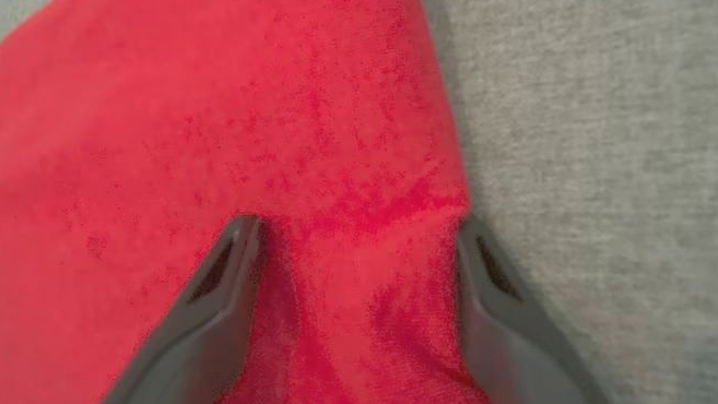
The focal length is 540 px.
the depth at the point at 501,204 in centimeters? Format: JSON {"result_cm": 10.6}
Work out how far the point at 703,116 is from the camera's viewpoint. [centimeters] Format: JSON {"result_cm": 9.0}
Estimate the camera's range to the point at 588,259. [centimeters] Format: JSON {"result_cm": 9.6}
